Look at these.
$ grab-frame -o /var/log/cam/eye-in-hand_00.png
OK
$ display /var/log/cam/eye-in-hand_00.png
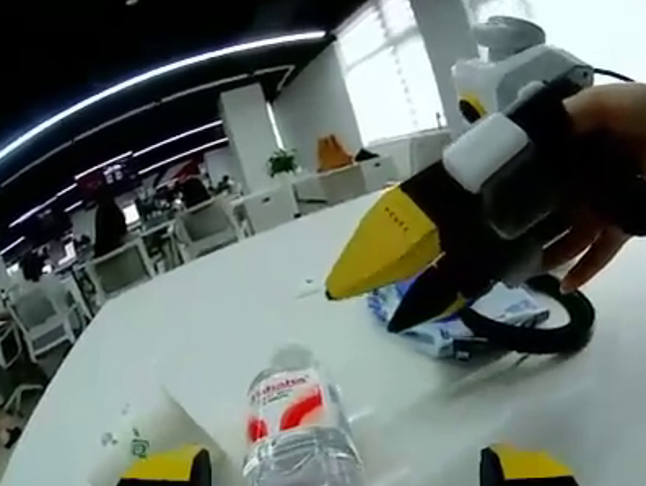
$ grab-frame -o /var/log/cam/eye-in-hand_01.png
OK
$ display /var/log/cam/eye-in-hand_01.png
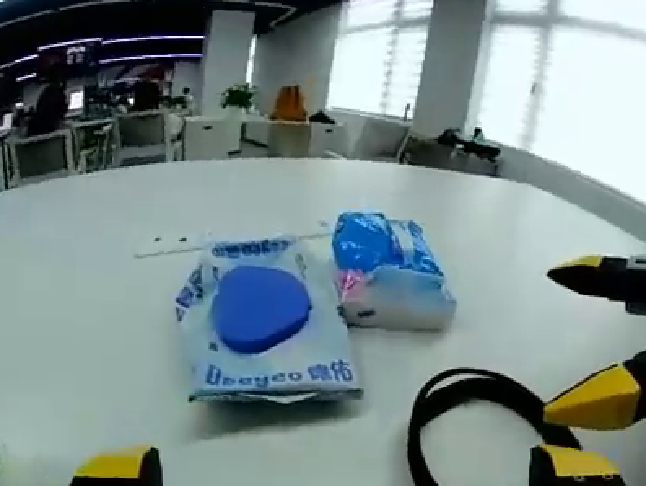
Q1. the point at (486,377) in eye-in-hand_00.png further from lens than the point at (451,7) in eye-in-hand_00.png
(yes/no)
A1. no

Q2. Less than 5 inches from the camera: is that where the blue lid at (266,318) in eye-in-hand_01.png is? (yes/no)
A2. no

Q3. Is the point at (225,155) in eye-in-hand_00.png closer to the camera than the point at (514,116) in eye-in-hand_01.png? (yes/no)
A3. no

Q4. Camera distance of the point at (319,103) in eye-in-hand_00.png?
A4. about 214.2 inches

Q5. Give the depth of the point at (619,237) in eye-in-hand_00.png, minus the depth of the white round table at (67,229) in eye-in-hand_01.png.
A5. -10.9 inches

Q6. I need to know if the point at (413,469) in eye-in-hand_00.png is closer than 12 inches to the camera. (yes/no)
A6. yes

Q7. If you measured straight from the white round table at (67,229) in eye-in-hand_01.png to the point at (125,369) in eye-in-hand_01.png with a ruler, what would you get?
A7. about 13.2 inches

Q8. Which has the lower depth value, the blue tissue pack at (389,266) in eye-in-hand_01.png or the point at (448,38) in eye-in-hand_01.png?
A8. the blue tissue pack at (389,266) in eye-in-hand_01.png

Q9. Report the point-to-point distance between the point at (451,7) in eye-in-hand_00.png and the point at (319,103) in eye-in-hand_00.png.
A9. about 118.5 inches

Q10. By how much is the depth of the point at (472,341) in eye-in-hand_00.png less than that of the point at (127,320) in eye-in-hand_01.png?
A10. 1.4 inches

